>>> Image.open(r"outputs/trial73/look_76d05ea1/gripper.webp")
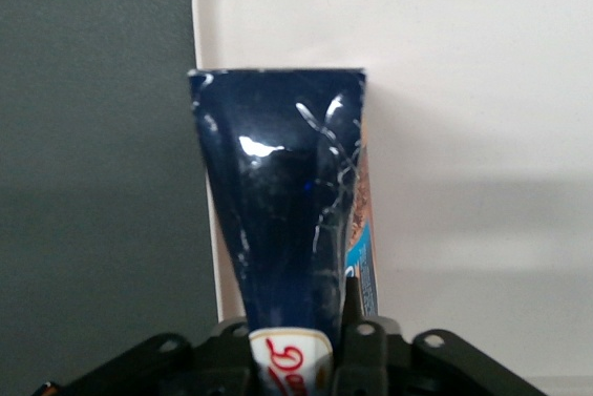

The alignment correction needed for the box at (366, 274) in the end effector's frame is 0.9 in right and 0.1 in up.
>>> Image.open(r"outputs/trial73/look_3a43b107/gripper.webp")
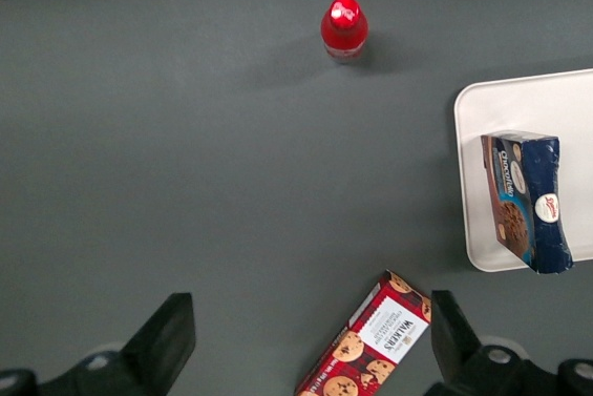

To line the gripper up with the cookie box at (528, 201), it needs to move 7.3 in right.
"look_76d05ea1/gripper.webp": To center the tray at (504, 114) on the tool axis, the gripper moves 3.9 in right and 2.7 in up.
